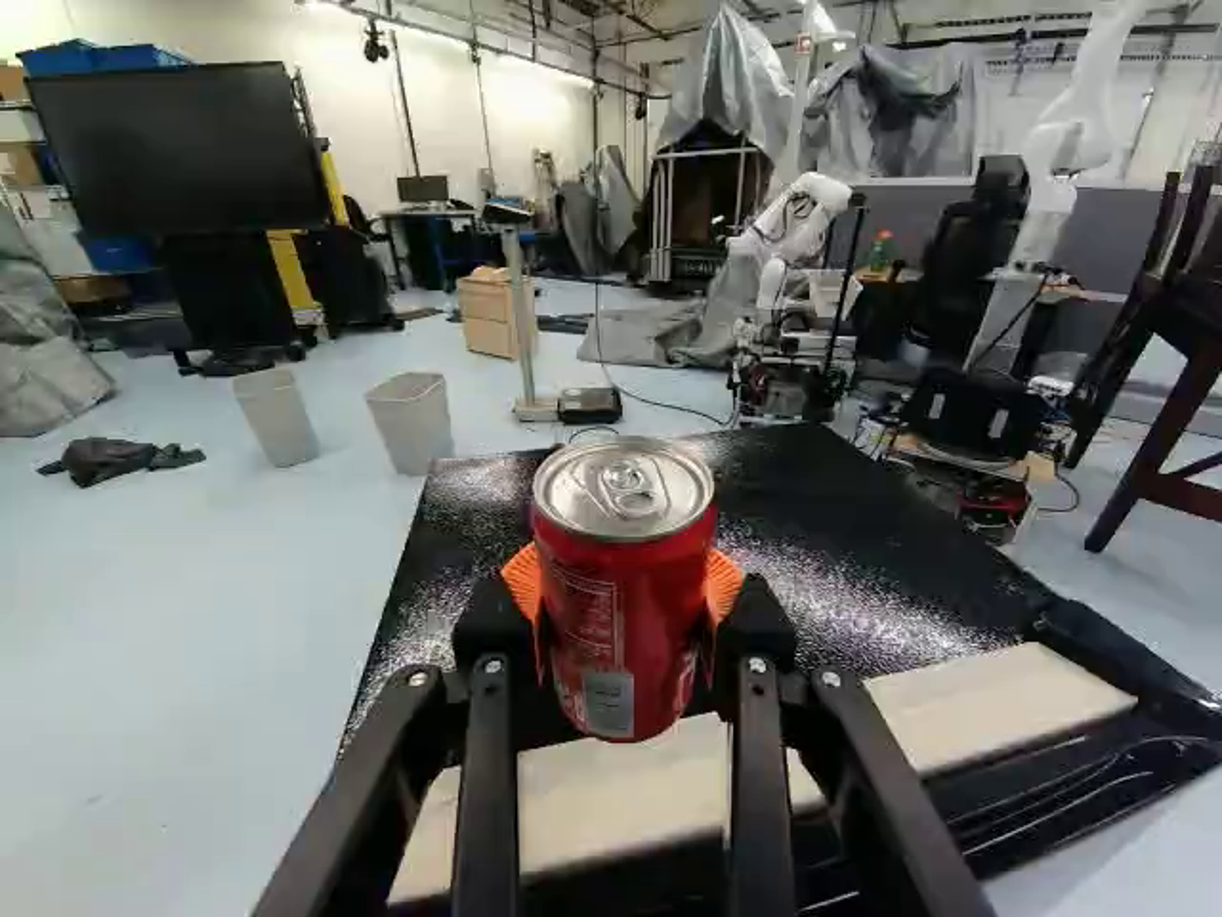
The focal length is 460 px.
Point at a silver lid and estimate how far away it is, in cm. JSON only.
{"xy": [625, 488], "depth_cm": 13.8}
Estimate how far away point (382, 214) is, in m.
5.640
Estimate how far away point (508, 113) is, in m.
6.265
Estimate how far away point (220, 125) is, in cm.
258.2
